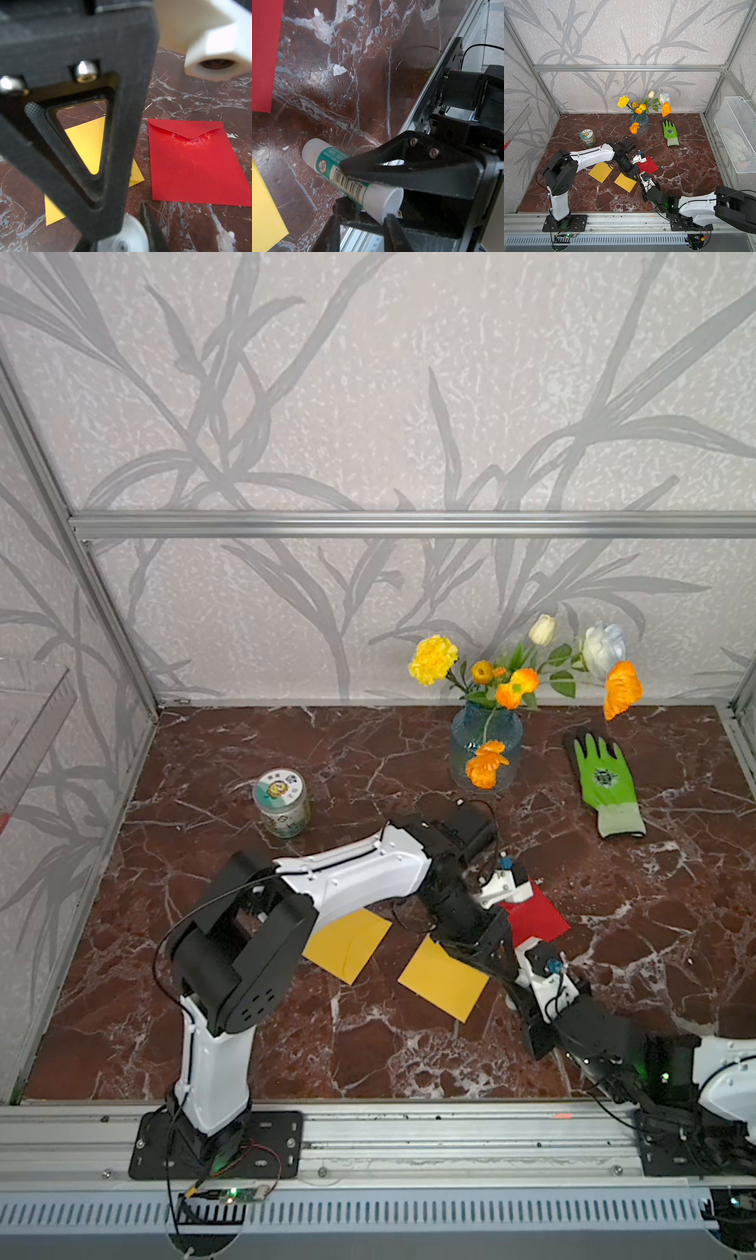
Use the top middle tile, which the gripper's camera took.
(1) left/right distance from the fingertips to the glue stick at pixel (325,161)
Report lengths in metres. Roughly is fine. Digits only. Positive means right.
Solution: -0.03
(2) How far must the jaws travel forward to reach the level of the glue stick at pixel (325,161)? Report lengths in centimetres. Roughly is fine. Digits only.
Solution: 4
